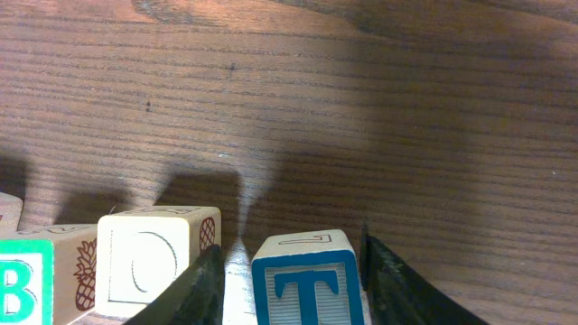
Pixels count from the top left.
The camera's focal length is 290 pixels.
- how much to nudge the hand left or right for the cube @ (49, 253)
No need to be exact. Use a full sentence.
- The left/right gap between the gripper fingers and the cube @ (49, 253) measures 7 centimeters left.
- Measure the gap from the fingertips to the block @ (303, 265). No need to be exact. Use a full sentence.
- Measured at the fingertips, my distance to the block @ (303, 265) is 2 centimeters.
